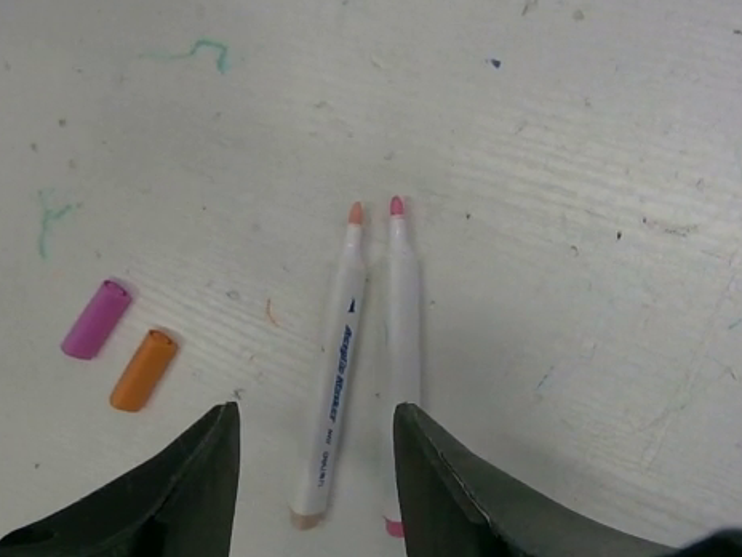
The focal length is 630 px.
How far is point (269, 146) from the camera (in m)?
0.218
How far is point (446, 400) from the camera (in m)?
0.209
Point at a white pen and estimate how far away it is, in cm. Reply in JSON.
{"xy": [317, 452], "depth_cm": 21.3}
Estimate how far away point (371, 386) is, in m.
0.215
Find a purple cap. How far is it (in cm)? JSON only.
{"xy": [93, 327], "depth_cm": 23.2}
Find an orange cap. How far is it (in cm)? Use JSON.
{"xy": [136, 384], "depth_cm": 22.8}
